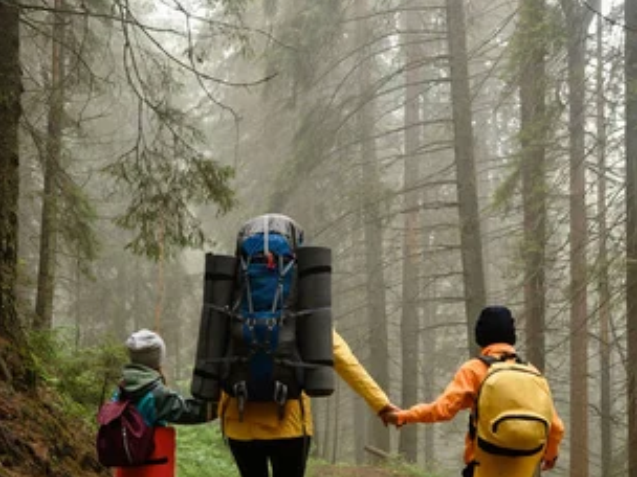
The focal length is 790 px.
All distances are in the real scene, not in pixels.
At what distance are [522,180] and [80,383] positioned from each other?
28.4ft

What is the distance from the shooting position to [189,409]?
5098 mm

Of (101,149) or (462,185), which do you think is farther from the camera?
(101,149)

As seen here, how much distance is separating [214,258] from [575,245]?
34.9ft

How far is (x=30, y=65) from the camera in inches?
705

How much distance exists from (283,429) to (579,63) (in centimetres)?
1131

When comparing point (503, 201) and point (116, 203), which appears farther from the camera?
point (116, 203)

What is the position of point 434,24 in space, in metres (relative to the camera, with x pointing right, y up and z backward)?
(3.14, 5.78, -21.91)

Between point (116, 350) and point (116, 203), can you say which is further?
point (116, 203)

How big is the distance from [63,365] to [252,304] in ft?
21.8

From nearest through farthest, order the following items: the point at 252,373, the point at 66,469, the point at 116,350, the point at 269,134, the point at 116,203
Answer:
the point at 252,373 → the point at 66,469 → the point at 116,350 → the point at 269,134 → the point at 116,203

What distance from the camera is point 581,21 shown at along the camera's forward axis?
44.7ft

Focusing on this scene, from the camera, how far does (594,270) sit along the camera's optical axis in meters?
12.2

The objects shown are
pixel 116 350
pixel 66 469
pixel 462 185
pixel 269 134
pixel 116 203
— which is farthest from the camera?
pixel 116 203

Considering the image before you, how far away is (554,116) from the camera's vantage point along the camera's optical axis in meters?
13.3

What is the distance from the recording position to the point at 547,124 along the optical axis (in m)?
13.3

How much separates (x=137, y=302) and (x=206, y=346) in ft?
71.1

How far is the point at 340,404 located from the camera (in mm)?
31219

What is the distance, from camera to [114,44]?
85.5ft

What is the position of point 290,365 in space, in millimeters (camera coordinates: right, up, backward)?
(-173, -776, -4766)

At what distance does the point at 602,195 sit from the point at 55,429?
1372cm

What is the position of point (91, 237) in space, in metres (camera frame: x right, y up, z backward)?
(-3.59, 0.01, -12.44)

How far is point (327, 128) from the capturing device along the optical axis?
18.9 metres
